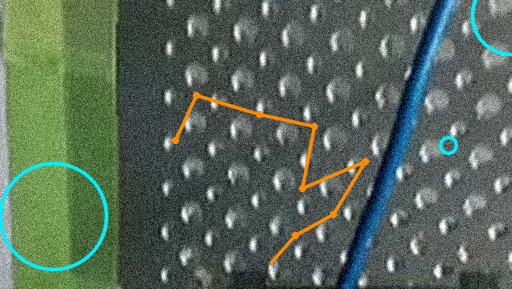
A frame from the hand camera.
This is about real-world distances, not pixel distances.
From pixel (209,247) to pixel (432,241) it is 9.7 cm.
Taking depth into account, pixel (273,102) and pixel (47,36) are 10.0 cm apart.
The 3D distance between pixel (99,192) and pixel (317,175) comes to 9.8 cm.
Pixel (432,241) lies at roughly 34.9 cm from the camera.
